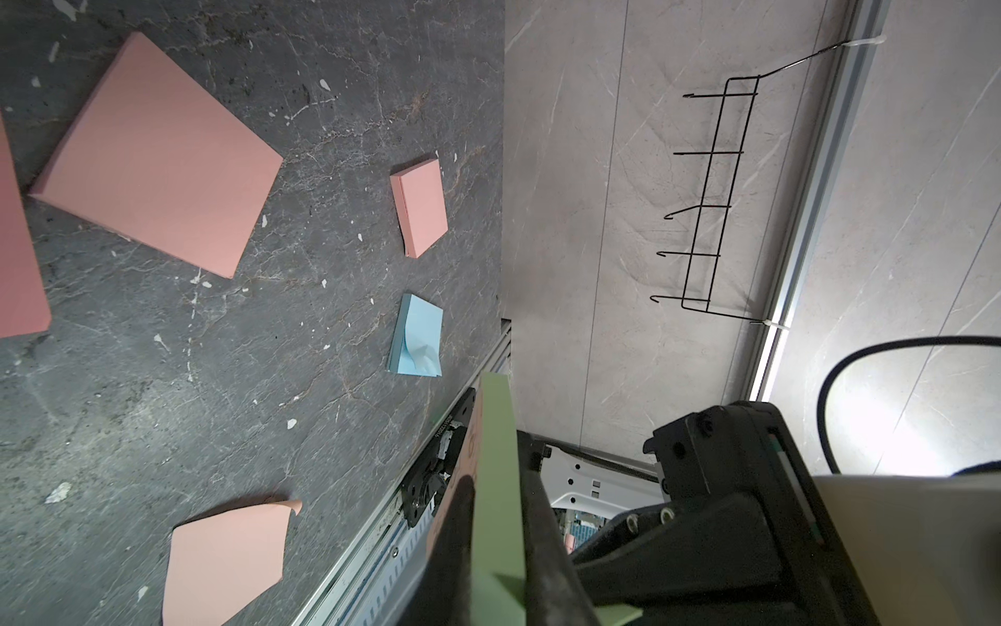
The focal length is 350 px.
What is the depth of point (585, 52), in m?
0.569
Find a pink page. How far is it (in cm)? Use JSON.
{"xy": [158, 168], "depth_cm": 15.9}
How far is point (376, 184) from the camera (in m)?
0.301
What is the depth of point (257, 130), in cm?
20.0
